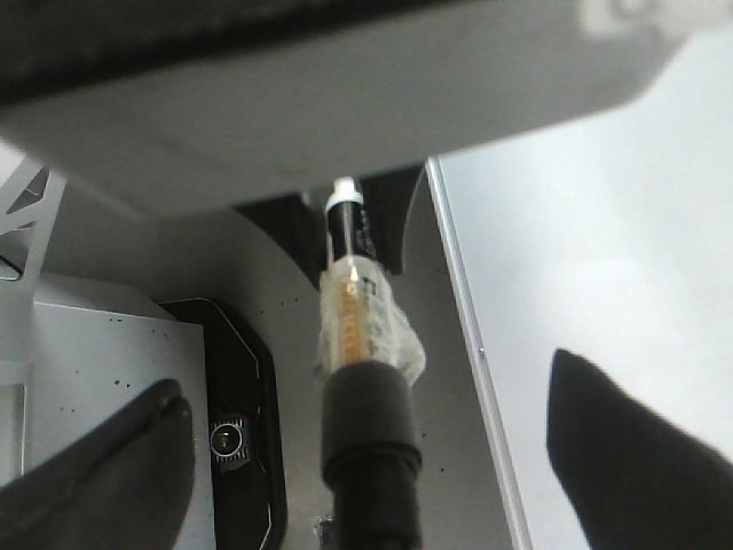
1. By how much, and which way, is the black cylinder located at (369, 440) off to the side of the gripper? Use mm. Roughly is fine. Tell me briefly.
Probably 2 mm to the left.
